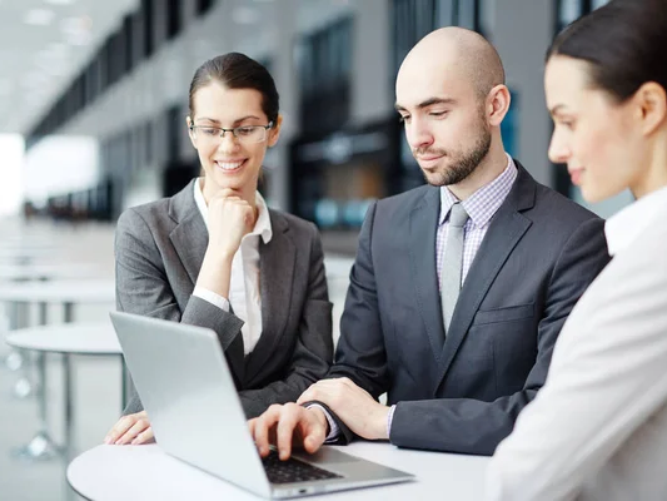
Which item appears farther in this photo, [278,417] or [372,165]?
[372,165]

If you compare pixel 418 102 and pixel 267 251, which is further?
pixel 267 251

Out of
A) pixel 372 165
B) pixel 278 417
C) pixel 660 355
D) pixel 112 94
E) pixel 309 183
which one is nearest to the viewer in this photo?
pixel 660 355

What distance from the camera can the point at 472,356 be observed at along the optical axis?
75.6 inches

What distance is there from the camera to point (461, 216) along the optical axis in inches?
79.9

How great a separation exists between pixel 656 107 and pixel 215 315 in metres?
1.10

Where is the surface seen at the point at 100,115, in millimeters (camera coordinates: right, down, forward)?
(-6923, -4001, 26979)

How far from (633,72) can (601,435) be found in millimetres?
471

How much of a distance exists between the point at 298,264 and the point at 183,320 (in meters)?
0.45

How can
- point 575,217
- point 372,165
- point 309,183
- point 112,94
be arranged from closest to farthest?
point 575,217 < point 372,165 < point 309,183 < point 112,94

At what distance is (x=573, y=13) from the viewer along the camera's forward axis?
606cm

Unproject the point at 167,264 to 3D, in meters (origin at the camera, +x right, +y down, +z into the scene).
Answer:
(-0.41, 0.04, 2.23)

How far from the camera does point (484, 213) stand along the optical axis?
200cm

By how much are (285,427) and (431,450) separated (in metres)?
0.28

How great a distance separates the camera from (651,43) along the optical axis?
119 centimetres

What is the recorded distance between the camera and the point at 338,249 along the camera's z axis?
10.1m

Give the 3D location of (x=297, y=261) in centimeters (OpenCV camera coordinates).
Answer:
(-9, 3, 236)

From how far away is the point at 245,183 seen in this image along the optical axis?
2.29 metres

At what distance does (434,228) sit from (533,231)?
243mm

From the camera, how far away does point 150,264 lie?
2.24 metres

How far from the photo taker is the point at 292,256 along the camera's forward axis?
2.36 meters

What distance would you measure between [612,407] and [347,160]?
876 cm
